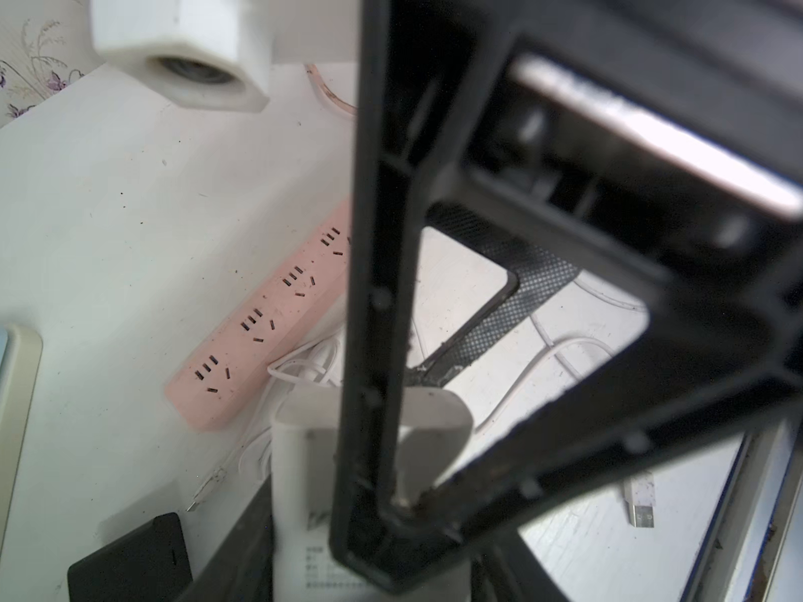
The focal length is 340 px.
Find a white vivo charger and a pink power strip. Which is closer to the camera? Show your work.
White vivo charger: pixel (312, 578), depth: about 6.4 cm
Pink power strip: pixel (222, 374), depth: about 23.1 cm
Comparison: 6.4 < 23.1
Answer: white vivo charger
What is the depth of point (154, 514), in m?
0.222
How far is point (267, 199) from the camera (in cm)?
32.0
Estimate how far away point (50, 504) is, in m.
0.225
